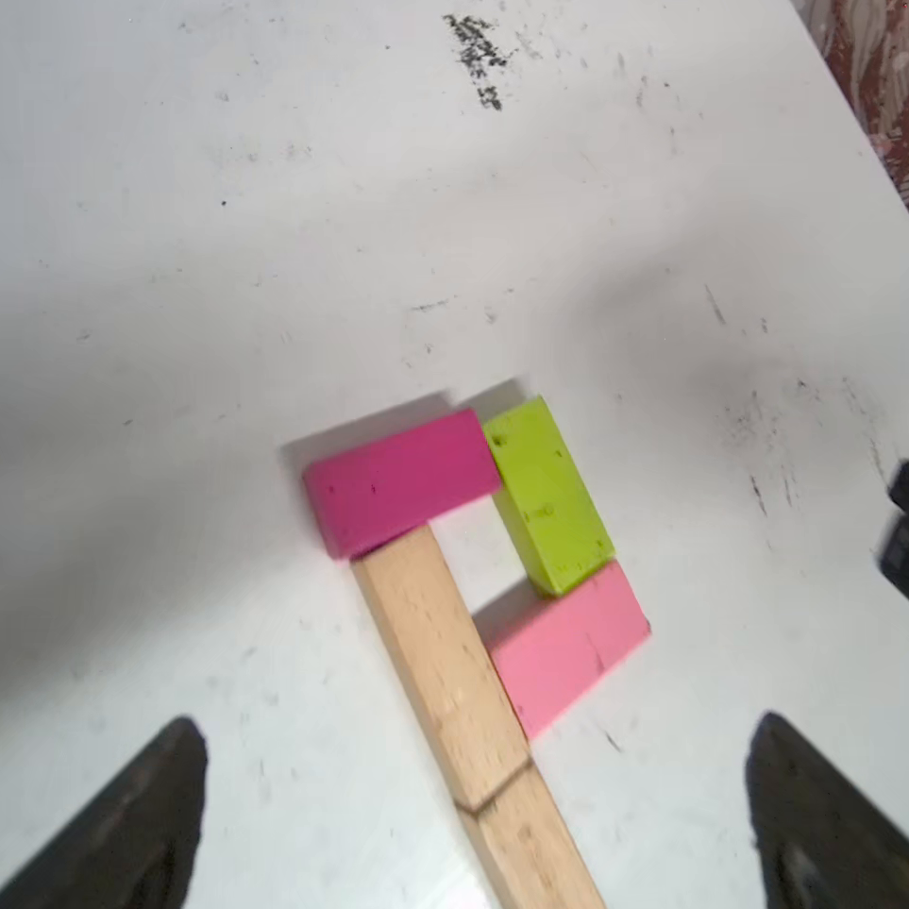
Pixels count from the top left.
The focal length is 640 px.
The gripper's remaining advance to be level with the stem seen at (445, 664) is 7 centimeters.
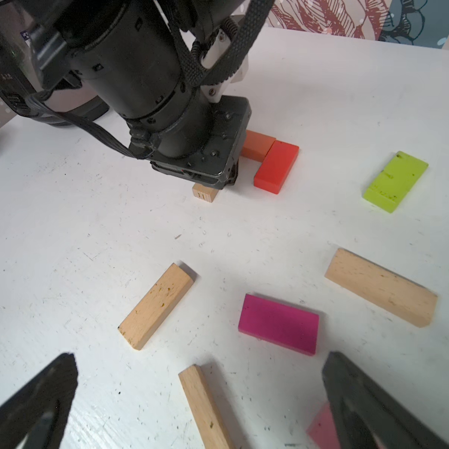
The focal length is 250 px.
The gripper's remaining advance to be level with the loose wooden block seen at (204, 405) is 4 centimeters.
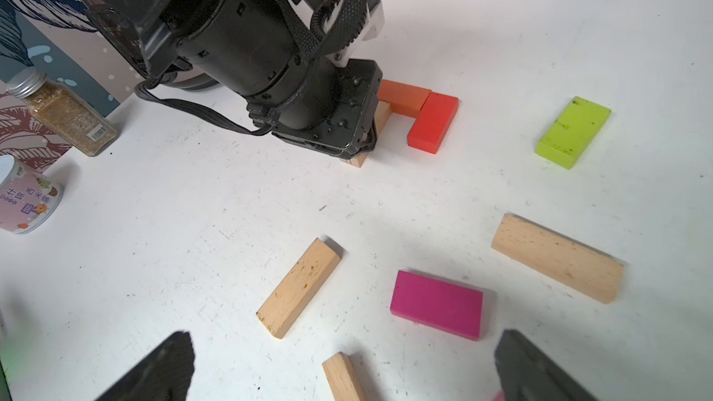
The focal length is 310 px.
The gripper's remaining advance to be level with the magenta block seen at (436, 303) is 9 centimeters.
